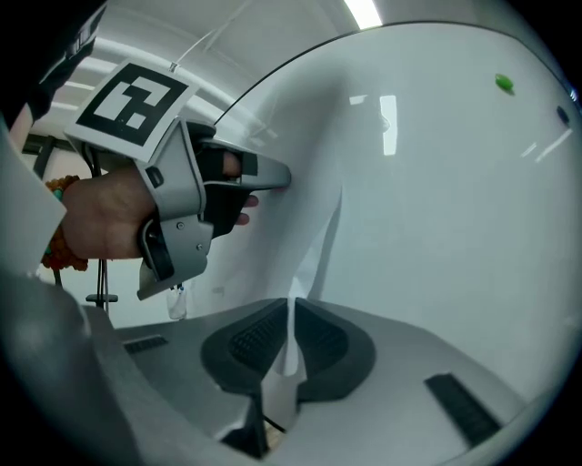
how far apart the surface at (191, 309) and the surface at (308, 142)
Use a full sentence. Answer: The vector from the surface at (191, 309) to the surface at (308, 142) has a length of 580 millimeters.
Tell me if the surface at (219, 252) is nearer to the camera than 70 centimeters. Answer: yes
